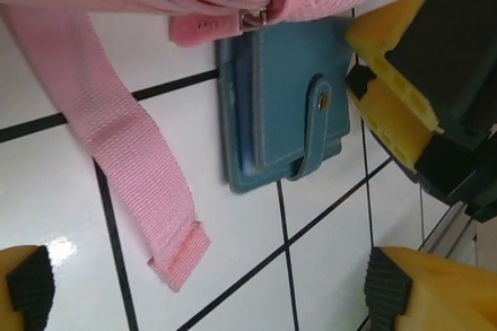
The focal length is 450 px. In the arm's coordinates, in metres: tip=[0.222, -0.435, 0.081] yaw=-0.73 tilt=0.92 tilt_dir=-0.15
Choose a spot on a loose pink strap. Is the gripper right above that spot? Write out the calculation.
Loose pink strap: pixel (131, 159)
Going straight down, the gripper lands at: (46, 212)
Offset right in the image ≈ 0.029 m
Offset up in the image ≈ 0.014 m
Image right, in the arm's axes = (cos(yaw), sin(yaw)) = (cos(-0.73), sin(-0.73)) = (0.745, -0.667)
Image up, in the arm's axes = (-sin(yaw), cos(yaw)) = (0.667, 0.745)
Move = offset right · image right + offset up · image up = 0.029 · (0.745, -0.667) + 0.014 · (0.667, 0.745) = (0.031, -0.009) m
Goal = tip + move = (0.222, -0.435) + (0.031, -0.009) = (0.253, -0.444) m
Distance to move = √(0.031² + (-0.009)²) = 0.032 m
Lined up (within 0.02 m)? 0.032 ≥ 0.02, so no
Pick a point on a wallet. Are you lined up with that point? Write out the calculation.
Wallet: pixel (284, 103)
Going straight down, the gripper lands at: (46, 212)
Offset right in the image ≈ 0.105 m
Offset up in the image ≈ 0.034 m
Image right, in the arm's axes = (cos(yaw), sin(yaw)) = (cos(-0.73), sin(-0.73)) = (0.745, -0.667)
Image up, in the arm's axes = (-sin(yaw), cos(yaw)) = (0.667, 0.745)
Move = offset right · image right + offset up · image up = 0.105 · (0.745, -0.667) + 0.034 · (0.667, 0.745) = (0.101, -0.045) m
Goal = tip + move = (0.222, -0.435) + (0.101, -0.045) = (0.323, -0.480) m
Distance to move = √(0.101² + (-0.045)²) = 0.111 m
Lined up (within 0.02 m)? 0.111 ≥ 0.02, so no
